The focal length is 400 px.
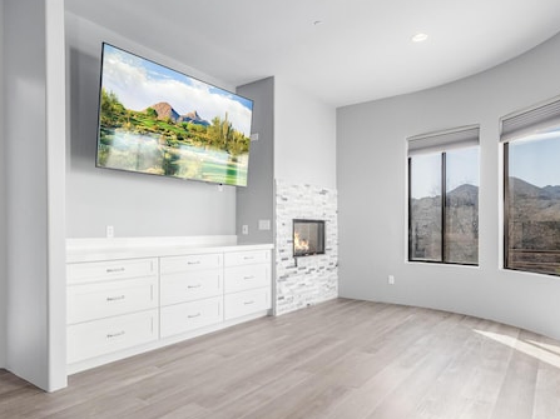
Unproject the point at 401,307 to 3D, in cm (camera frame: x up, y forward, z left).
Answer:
(-131, 531, -162)

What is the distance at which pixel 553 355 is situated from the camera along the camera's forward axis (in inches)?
132

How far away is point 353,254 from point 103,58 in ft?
13.4

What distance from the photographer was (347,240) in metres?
5.96

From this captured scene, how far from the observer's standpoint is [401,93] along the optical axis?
5.54 meters

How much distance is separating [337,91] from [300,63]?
1.08 metres

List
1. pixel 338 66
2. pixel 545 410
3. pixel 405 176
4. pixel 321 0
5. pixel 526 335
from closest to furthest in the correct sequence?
1. pixel 545 410
2. pixel 321 0
3. pixel 526 335
4. pixel 338 66
5. pixel 405 176

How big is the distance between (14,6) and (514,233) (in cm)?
519

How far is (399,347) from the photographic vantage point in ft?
11.7

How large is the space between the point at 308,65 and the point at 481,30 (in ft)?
5.72

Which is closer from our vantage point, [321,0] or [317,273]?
[321,0]

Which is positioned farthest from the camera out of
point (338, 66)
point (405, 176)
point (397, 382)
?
point (405, 176)

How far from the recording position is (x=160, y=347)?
11.6ft

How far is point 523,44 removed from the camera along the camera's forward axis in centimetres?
413

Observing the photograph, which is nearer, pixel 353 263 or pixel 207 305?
pixel 207 305

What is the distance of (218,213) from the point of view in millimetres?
4962

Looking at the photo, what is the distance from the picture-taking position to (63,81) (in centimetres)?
271

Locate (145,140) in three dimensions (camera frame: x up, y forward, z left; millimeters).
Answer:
(625, 3698, 1226)

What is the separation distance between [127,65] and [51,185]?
135cm

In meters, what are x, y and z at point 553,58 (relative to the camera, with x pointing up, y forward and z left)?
(1.46, 4.00, -2.64)

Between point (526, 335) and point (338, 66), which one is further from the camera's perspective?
point (338, 66)

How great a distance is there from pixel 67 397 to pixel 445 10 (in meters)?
4.07

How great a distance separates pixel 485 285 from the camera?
15.5ft
